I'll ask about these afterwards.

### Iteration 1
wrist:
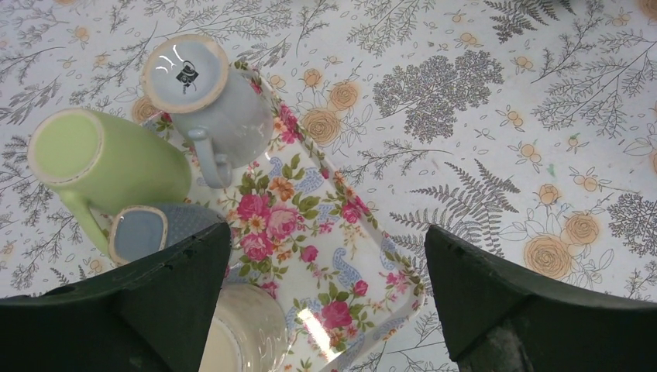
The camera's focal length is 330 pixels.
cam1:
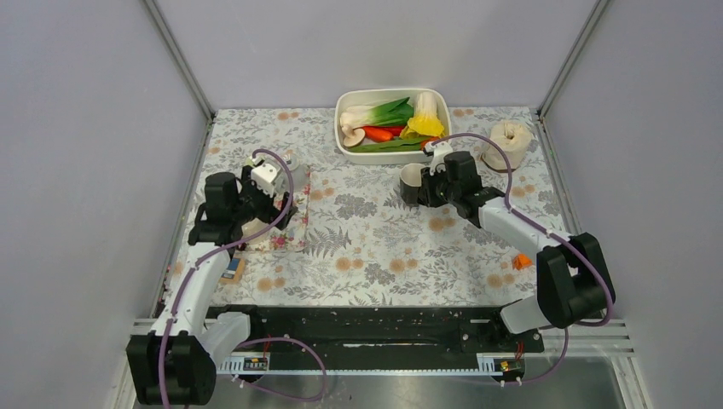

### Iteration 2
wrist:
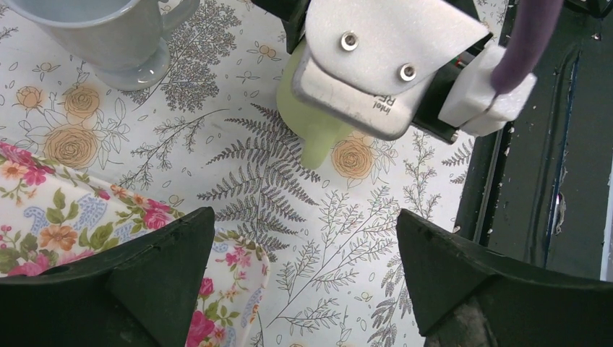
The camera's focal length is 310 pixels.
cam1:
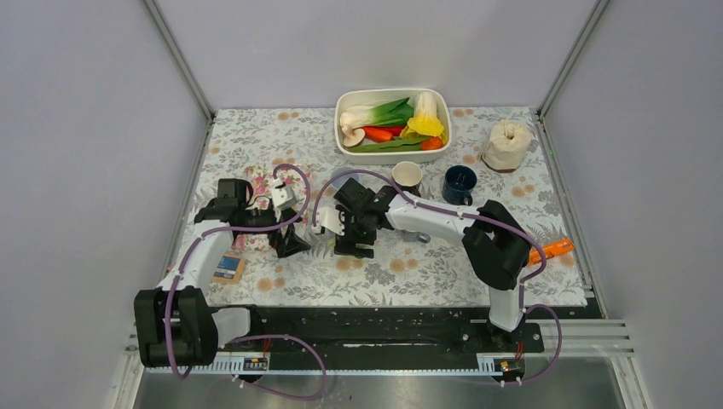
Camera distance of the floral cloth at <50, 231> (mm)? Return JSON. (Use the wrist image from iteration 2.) {"result_mm": 232}
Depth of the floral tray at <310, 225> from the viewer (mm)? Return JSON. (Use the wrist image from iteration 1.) {"result_mm": 306}
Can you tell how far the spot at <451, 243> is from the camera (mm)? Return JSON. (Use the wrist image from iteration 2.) {"result_mm": 98}
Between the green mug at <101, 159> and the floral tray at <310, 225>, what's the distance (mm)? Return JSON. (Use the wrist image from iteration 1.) {"result_mm": 169}
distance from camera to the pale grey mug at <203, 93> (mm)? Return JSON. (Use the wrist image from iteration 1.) {"result_mm": 244}
